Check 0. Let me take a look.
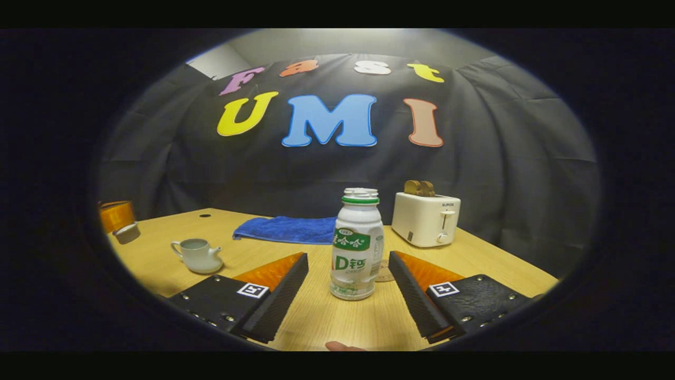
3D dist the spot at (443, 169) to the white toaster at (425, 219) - 0.358 m.
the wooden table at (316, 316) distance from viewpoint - 0.155 m.
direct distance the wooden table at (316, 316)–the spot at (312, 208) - 0.475 m.
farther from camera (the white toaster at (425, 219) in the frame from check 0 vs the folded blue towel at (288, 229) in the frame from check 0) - The folded blue towel.
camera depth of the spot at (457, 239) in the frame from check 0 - 0.414 m.
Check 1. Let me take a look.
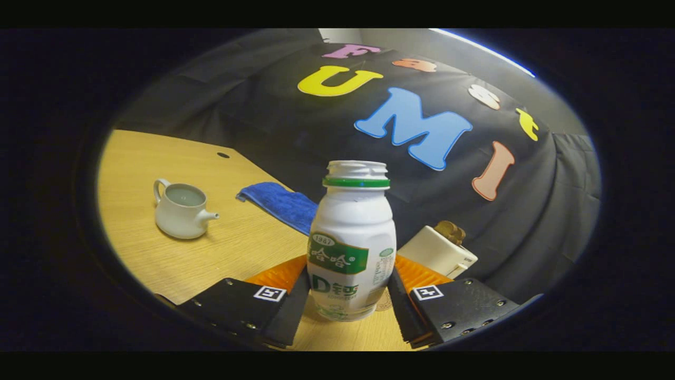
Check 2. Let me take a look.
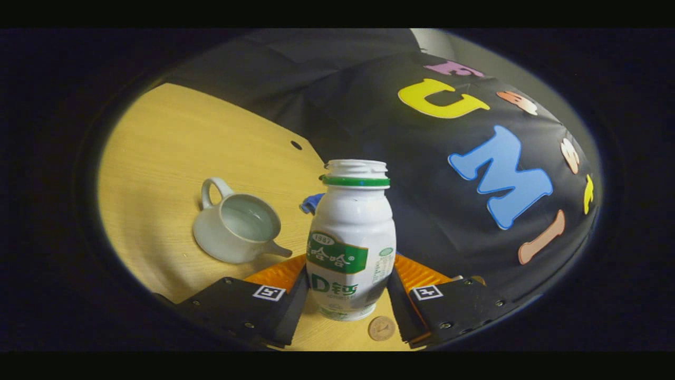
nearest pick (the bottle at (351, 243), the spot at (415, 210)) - The bottle at (351, 243).
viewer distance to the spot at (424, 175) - 0.431 m.
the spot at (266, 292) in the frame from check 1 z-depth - 0.068 m.
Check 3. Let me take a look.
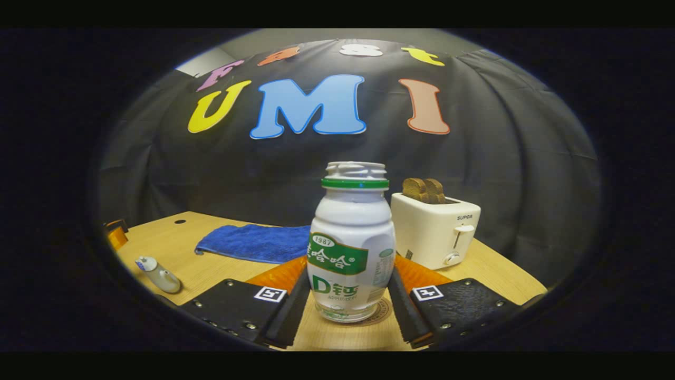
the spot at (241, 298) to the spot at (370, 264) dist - 0.080 m.
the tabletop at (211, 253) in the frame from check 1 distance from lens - 0.150 m.
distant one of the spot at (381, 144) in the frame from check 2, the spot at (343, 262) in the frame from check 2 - The spot at (381, 144) in the frame from check 2.
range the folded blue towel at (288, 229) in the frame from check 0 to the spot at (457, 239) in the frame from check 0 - 0.561 m.
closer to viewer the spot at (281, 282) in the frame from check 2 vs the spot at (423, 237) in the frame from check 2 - The spot at (281, 282) in the frame from check 2.
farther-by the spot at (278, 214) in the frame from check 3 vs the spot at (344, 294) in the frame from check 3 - 0.394 m.
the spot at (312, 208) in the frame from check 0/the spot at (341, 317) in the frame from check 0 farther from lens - The spot at (312, 208) in the frame from check 0.
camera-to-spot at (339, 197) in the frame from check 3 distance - 0.091 m.
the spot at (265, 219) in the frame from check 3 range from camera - 0.497 m.
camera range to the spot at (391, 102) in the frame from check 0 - 0.495 m.
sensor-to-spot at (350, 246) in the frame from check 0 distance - 0.165 m.
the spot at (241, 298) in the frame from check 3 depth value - 0.055 m.
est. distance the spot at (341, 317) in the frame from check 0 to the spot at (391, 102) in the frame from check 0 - 0.757 m.
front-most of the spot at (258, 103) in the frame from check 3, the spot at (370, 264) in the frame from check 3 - The spot at (370, 264) in the frame from check 3.
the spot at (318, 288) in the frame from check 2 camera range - 0.103 m.
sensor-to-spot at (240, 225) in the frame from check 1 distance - 0.253 m.
